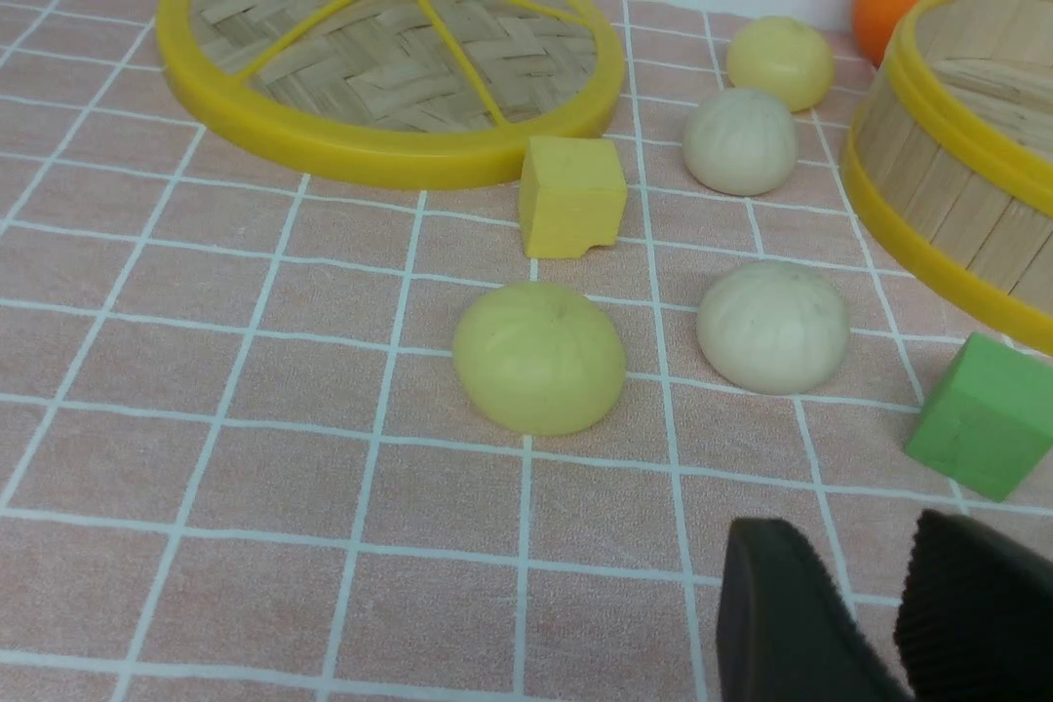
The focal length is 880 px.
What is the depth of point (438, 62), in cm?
40.2
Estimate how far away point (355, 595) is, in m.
0.24
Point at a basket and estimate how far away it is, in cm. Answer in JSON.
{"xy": [989, 152], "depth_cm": 34.3}
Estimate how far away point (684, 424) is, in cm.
30.3
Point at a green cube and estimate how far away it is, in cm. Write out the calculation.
Pixel: (997, 403)
Opposite edges: (959, 482), (1026, 355)
Span in pixels = √((1026 - 959)² + (482 - 355)²) = 144 px
Real span ≈ 4.8 cm
Distance from the camera = focal length × real span / span in pixels = 880 × 4.8 / 144 = 29.3 cm
